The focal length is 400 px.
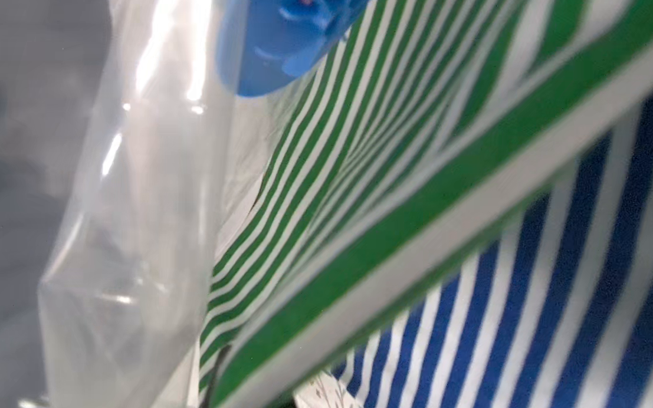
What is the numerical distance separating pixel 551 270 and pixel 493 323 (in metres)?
0.026

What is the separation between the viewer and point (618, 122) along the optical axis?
11.1 centimetres

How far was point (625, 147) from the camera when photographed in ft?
0.362

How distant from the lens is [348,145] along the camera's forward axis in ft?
0.545

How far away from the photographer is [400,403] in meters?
0.175

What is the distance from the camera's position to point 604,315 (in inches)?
4.78

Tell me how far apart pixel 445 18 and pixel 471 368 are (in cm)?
10.8

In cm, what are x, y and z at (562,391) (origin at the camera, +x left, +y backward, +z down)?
(-6.3, -13.3, 4.7)

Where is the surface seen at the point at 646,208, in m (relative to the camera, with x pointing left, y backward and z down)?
(-0.074, -0.110, -0.001)

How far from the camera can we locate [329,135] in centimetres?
17.4

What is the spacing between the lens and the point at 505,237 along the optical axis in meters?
0.137

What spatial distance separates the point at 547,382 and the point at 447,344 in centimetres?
3.0

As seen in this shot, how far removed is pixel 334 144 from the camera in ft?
0.564

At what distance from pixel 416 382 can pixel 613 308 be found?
7.3cm

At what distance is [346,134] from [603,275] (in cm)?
8.8

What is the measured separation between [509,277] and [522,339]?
1.7 centimetres

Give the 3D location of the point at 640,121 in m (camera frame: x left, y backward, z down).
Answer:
(-0.073, -0.107, -0.019)

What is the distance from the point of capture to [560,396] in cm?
13.4
